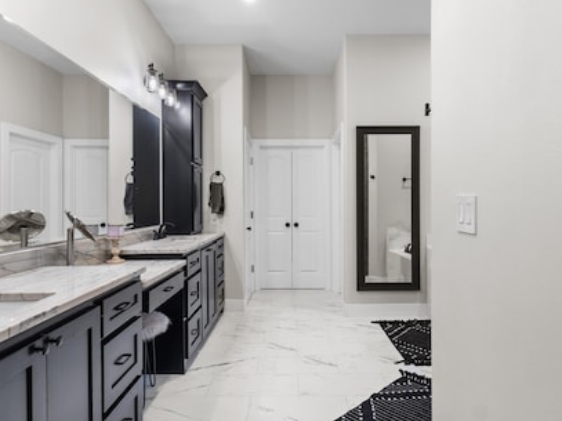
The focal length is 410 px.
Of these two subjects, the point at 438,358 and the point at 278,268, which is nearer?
the point at 438,358

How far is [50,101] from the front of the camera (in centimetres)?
222

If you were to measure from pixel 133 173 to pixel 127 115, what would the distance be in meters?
0.45

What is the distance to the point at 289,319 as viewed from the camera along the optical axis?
426 centimetres

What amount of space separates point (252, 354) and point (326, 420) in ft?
3.69

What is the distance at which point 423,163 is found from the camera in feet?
14.1

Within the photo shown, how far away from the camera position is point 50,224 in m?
2.25

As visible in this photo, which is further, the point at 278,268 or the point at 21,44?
the point at 278,268

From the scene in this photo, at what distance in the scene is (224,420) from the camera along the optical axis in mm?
2257

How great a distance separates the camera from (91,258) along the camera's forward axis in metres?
2.67

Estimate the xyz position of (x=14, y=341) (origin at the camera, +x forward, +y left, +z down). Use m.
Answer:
(1.10, 0.70, 0.35)

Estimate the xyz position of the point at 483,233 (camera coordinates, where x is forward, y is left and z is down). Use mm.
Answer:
(1130, -565, 65)

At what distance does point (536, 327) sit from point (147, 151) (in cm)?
332

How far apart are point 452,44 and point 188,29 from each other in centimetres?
348

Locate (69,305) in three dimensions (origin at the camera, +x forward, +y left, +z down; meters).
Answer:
(1.33, 0.67, 0.31)

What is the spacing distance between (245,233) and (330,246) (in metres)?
1.54

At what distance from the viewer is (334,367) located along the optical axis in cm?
298

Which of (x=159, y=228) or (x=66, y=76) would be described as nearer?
(x=66, y=76)

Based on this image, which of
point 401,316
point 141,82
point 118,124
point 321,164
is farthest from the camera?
point 321,164

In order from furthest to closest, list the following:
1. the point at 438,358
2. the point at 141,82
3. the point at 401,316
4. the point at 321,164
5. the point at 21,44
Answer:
the point at 321,164, the point at 401,316, the point at 141,82, the point at 21,44, the point at 438,358

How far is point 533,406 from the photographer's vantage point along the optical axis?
2.90 feet

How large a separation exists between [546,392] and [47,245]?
2304mm

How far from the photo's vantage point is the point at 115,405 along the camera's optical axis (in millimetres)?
1690
